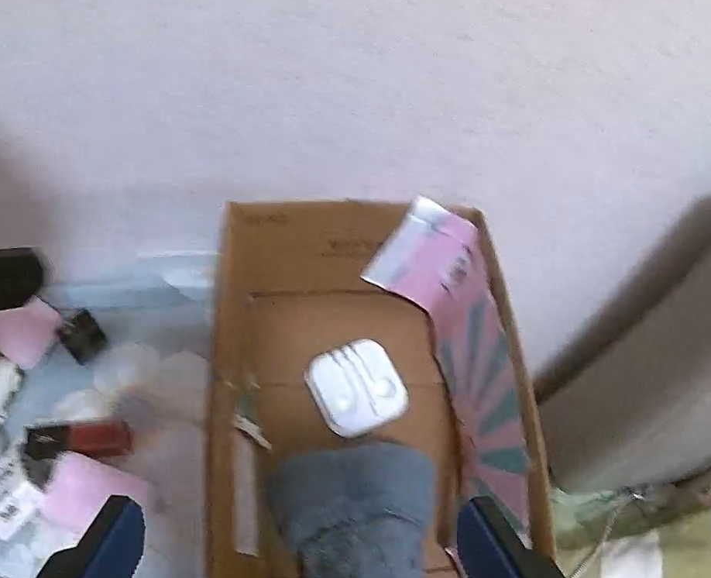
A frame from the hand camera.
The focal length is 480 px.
- Estimate how far from the lens the surface at 685,345 is. Answer in centimeters.
- 36.3 centimetres.
- How far from the camera would you say the surface at 56,11 is, in centimeters?
- 18.1 centimetres.
- Determine the distance from the surface at 685,345 to the surface at 56,11. Answer in centimeters.
- 53.1 centimetres.
- What distance separates the surface at 332,285 from the camera, in centimeters?
- 36.3 centimetres.
- From the camera, how far is the surface at 254,507, in centimeters?
- 22.0 centimetres.
- Less than 15 centimetres between the lens and the surface at 244,526?
- No.
